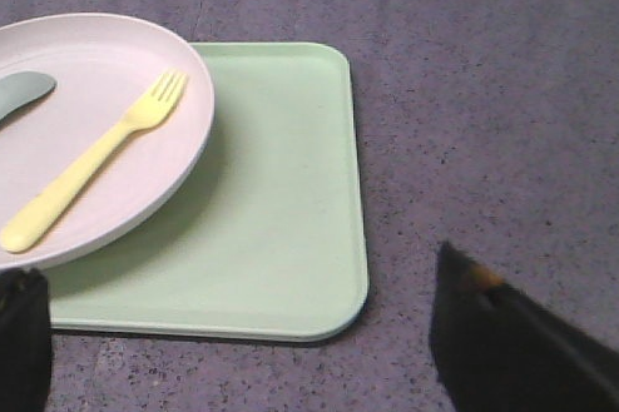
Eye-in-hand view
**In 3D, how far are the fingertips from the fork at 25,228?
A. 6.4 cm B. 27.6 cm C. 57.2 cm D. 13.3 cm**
B.

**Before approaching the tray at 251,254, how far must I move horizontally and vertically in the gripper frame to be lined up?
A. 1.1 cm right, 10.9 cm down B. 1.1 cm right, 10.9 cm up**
A.

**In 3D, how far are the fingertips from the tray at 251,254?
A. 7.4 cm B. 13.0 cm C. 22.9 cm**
C.

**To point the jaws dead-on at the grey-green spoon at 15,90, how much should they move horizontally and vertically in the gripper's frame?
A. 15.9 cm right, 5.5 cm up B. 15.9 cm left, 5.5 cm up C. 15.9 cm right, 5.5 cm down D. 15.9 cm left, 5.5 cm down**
D.

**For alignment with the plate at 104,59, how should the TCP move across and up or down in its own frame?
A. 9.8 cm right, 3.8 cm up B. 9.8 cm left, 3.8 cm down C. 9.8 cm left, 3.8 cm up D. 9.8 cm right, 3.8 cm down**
B.

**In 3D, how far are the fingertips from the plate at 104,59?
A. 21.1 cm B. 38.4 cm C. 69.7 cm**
B.

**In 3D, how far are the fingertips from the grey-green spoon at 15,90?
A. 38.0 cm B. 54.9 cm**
A.

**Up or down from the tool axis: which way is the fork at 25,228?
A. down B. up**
A.

